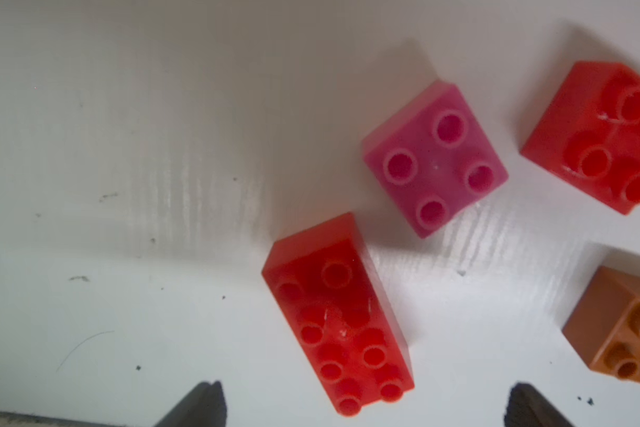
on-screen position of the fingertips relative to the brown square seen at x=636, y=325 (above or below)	Below.
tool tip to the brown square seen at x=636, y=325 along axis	1 inch.
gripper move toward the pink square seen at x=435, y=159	Right: 1 inch, then up: 2 inches, then forward: 1 inch.
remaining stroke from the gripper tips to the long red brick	1 inch.
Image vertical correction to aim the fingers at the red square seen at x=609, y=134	Up.
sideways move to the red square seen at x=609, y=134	Right: 3 inches.
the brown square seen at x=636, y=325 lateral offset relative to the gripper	Right: 4 inches.
